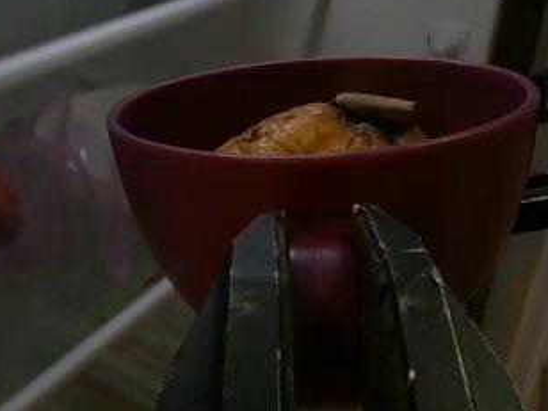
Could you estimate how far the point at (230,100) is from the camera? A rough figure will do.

8 in

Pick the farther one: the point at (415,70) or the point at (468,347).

The point at (415,70)

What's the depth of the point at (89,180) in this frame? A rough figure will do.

16 in

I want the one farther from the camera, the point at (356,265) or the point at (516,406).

The point at (356,265)

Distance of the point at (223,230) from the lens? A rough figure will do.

5 in

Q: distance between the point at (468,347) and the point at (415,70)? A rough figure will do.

5 in

